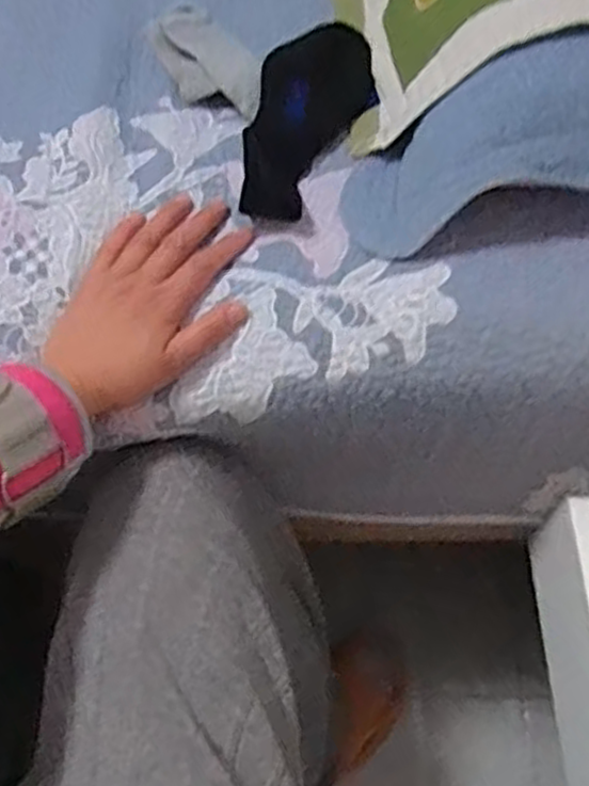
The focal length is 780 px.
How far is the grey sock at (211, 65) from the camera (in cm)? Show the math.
Edges: (156, 19), (254, 117)
Real size ≈ 10.5 cm
Apparent size = sqrt((254 - 156)^2 + (117 - 19)^2) = 139 px
Depth = focal length * real size / apparent size = 780 * 10.5 / 139 = 58.9 cm
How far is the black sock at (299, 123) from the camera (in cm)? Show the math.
Edges: (359, 31), (241, 213)
Real size ≈ 15.7 cm
Apparent size = sqrt((359 - 241)^2 + (213 - 31)^2) = 217 px
Depth = focal length * real size / apparent size = 780 * 15.7 / 217 = 56.4 cm
